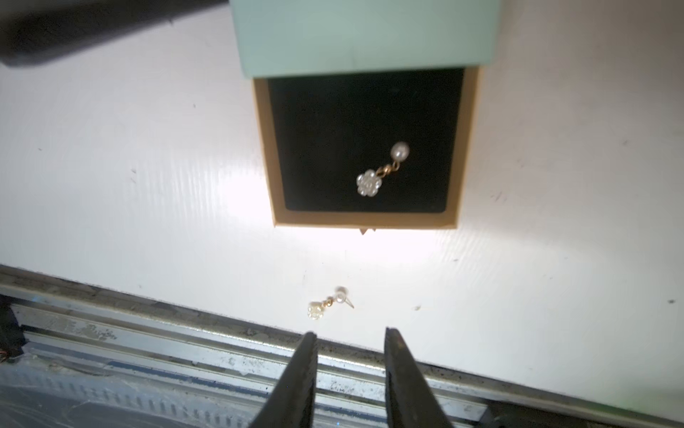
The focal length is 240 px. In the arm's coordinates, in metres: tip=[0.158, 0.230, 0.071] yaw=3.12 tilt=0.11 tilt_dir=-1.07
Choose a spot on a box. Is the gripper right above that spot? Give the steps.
Box: pixel (333, 121)
Where the gripper would land: (349, 256)
Gap right in the picture ≈ -0.009 m
Gap up in the picture ≈ 0.078 m
Picture right, in the arm's axes = (cos(yaw), sin(yaw)) = (cos(3.12), sin(3.12)) = (-1.000, 0.022)
Picture up, in the arm's axes = (-sin(yaw), cos(yaw)) = (-0.022, -1.000)
Move = gap right · picture right + gap up · picture up = -0.009 · (-1.000, 0.022) + 0.078 · (-0.022, -1.000) = (0.007, -0.078) m
Goal = tip + move = (0.158, 0.230) + (0.007, -0.078) = (0.165, 0.152) m
Length of the move = √(0.007² + (-0.078)²) = 0.078 m
Lined up (within 0.02 m)? 0.078 ≥ 0.02, so no
